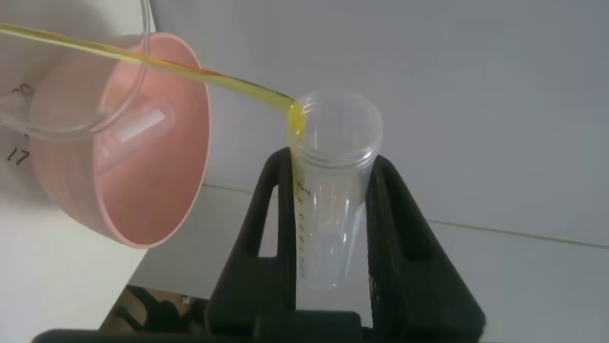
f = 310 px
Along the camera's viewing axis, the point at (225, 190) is 44 centimeters out.
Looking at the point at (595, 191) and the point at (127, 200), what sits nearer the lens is the point at (127, 200).
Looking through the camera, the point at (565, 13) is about 25 centimeters away.
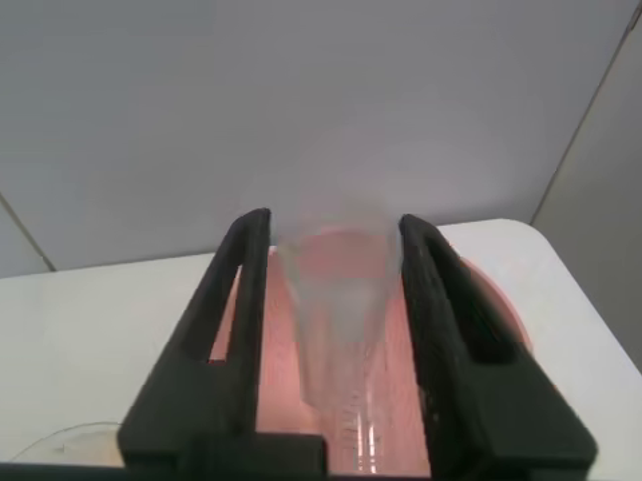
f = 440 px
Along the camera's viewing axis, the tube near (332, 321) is 25 centimeters out.
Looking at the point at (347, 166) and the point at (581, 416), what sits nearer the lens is the point at (581, 416).
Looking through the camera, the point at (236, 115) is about 26 centimeters away.
